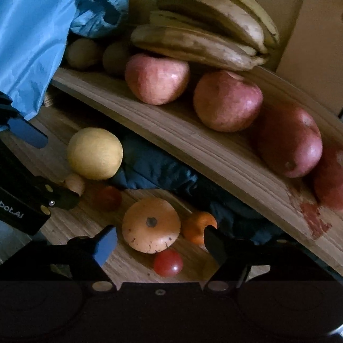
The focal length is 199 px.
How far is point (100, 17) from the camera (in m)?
0.173
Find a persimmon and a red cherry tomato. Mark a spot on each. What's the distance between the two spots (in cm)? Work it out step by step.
Persimmon: at (150, 224), depth: about 14.6 cm
Red cherry tomato: at (167, 262), depth: about 14.6 cm
Gap in the image plane: about 3.4 cm
Depth gap = 14.6 - 14.6 = 0.0 cm
Straight-line distance = sqrt(gap in the image plane^2 + depth gap^2) = sqrt(3.4^2 + 0.0^2) = 3.4 cm
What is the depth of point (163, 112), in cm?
18.6
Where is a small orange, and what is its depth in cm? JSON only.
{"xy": [198, 226], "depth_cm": 16.6}
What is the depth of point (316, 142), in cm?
12.3
